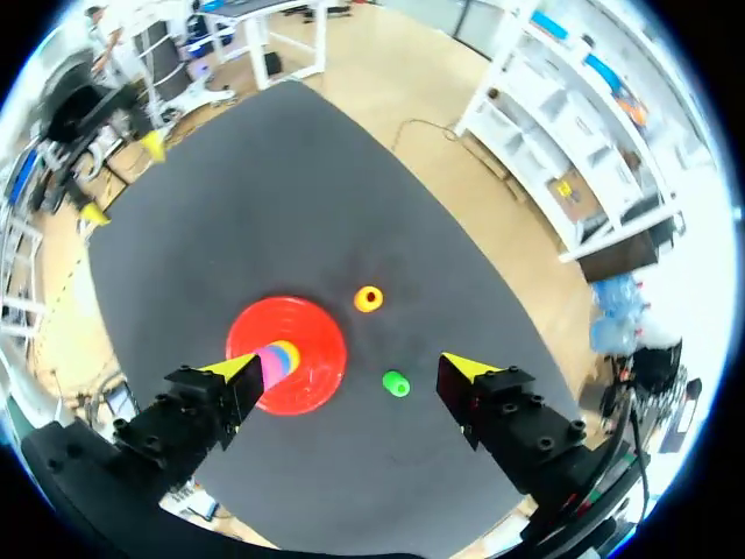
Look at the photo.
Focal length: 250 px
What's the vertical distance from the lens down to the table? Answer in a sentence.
The camera is at 355 millimeters.

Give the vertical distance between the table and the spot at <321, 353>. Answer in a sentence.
Its height is 23 millimeters.

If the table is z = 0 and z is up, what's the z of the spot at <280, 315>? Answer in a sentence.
It's 22 millimeters up.

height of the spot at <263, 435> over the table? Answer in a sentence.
Its height is 0 millimeters.

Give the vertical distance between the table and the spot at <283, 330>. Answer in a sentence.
Its height is 23 millimeters.

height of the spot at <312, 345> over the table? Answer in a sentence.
Its height is 23 millimeters.

